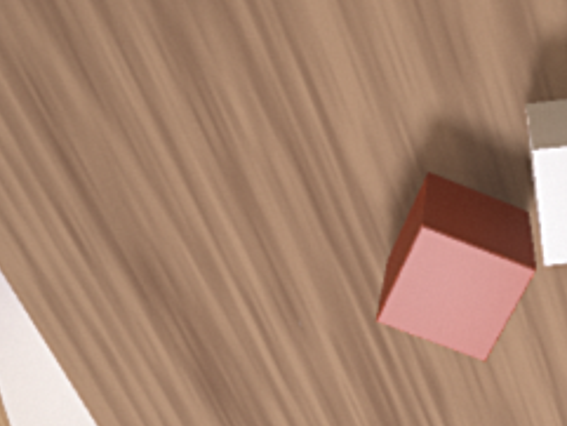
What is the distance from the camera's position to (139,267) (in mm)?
349

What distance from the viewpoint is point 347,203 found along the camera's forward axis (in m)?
0.32

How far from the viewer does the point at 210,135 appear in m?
0.31

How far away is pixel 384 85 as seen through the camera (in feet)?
0.94

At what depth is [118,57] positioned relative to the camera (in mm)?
306

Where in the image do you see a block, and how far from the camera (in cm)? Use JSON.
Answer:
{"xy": [457, 267], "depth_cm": 26.8}

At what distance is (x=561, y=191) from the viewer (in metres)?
0.25

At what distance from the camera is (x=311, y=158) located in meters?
0.31
